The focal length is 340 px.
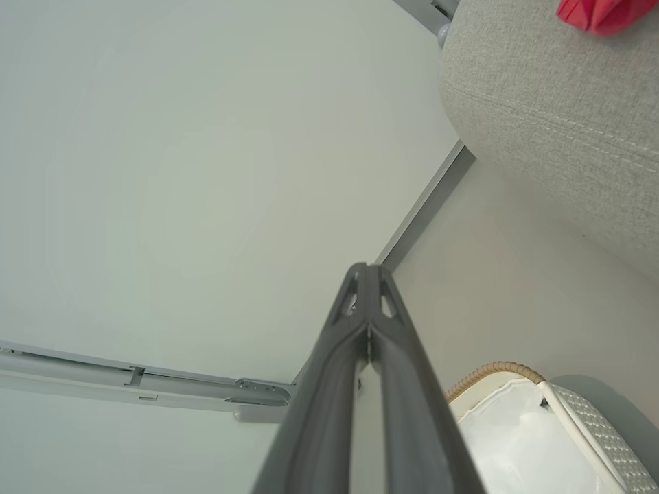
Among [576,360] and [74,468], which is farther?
[74,468]

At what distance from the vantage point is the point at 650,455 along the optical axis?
334 millimetres

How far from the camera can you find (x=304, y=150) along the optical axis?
2.291ft

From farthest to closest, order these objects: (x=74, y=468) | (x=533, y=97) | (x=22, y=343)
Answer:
(x=22, y=343)
(x=74, y=468)
(x=533, y=97)

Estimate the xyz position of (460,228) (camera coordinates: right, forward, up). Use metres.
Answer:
(0.304, 0.767, 0.045)

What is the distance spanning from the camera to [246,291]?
2.850ft

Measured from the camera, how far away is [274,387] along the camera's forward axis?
3.611 ft

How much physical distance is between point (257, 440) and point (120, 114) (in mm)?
809

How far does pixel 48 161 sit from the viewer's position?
24.63 inches

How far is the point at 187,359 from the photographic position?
3.164 feet

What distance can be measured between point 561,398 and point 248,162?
2.091 feet

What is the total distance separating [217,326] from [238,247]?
0.858ft

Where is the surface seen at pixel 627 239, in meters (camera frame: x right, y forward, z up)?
(0.186, 0.193, 0.005)

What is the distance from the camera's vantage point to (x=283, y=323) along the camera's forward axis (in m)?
0.952

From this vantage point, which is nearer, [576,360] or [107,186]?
[576,360]

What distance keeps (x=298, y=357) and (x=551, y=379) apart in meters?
0.731

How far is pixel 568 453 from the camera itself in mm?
362

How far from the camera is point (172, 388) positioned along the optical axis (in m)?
0.949

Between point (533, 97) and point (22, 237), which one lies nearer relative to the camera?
point (533, 97)

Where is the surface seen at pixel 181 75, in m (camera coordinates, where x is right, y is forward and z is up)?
(-0.244, 0.595, 0.285)

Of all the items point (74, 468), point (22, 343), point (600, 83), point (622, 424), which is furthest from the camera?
point (22, 343)

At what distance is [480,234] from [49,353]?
3.558ft

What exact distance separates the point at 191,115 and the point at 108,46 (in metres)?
0.147
